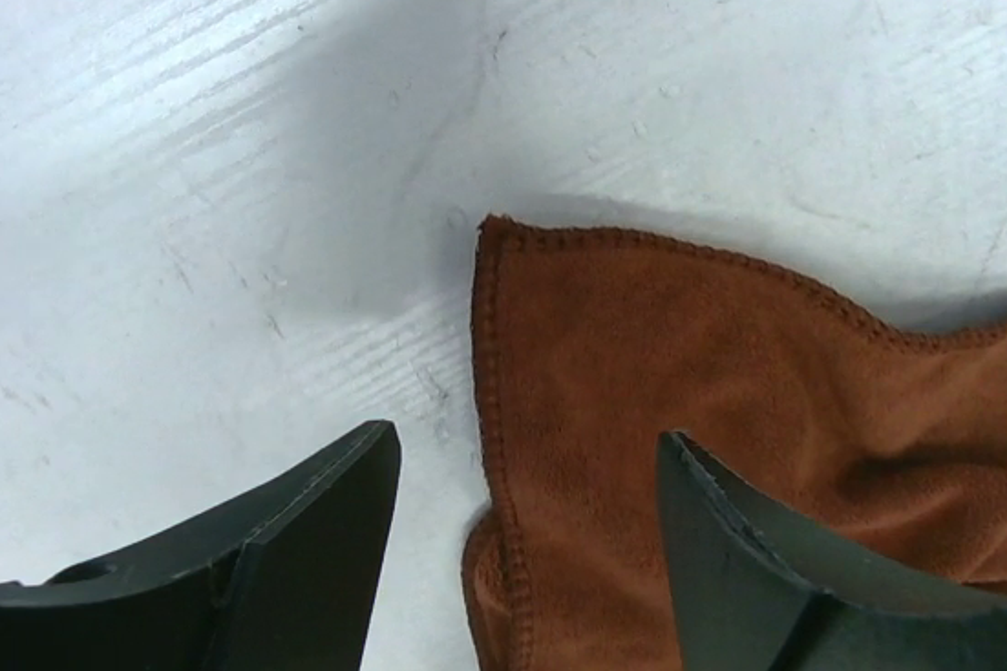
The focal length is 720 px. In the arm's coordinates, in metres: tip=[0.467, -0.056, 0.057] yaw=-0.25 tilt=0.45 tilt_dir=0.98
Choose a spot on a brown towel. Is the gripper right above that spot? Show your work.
Brown towel: at (973, 454)
Going straight down, the gripper lands at: (509, 376)
Offset right in the picture ≈ 0.145 m
Offset up in the picture ≈ -0.042 m
Picture right, in the arm's axes = (cos(yaw), sin(yaw)) = (cos(-0.25), sin(-0.25)) = (0.969, -0.247)
Picture up, in the arm's axes = (-sin(yaw), cos(yaw)) = (0.247, 0.969)
Move = offset right * picture right + offset up * picture up = 0.145 * (0.969, -0.247) + (-0.042) * (0.247, 0.969) = (0.130, -0.077) m
New position = tip + move = (0.467, -0.056) + (0.130, -0.077) = (0.597, -0.133) m
Length of the move = sqrt(0.130^2 + (-0.077)^2) = 0.151 m
Lined up (within 0.02 m)? 0.151 >= 0.02, so no
